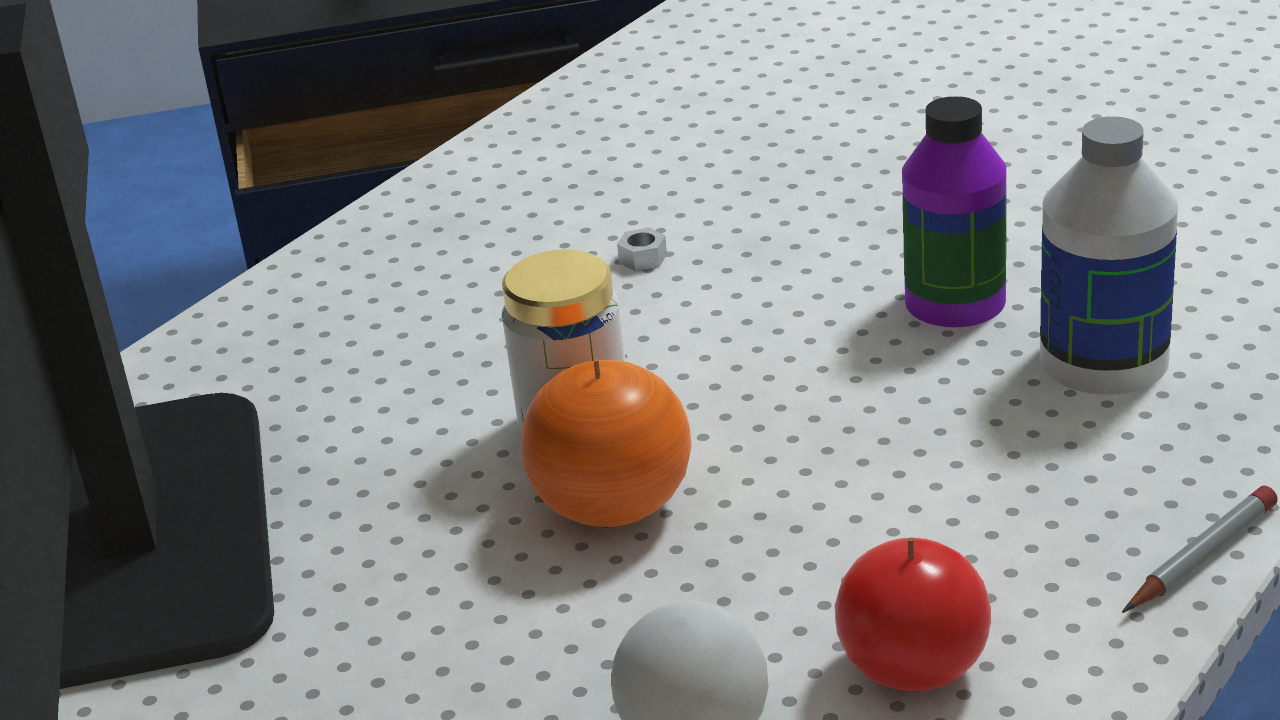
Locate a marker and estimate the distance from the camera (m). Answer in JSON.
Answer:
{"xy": [1204, 546], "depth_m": 0.964}

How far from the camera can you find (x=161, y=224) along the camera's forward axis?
3032 millimetres

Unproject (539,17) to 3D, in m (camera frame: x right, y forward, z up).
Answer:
(-0.114, 2.365, 0.388)

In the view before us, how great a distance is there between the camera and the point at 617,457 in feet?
3.235

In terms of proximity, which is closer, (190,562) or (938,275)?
(190,562)

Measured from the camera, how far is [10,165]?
3.000ft

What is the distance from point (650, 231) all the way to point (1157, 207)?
12.87 inches

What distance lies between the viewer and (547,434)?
996 millimetres

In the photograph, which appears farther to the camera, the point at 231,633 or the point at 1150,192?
the point at 1150,192

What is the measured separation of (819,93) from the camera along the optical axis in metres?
1.419

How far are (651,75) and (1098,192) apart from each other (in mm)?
492

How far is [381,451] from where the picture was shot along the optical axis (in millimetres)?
1107

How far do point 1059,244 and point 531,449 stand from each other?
29.0 cm

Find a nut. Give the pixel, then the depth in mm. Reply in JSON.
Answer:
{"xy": [642, 249], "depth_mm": 1235}

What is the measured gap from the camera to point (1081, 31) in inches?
57.64

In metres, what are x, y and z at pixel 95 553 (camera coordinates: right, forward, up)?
(-0.271, 1.037, -0.096)

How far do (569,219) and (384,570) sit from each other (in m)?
0.349

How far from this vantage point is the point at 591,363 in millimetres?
1021
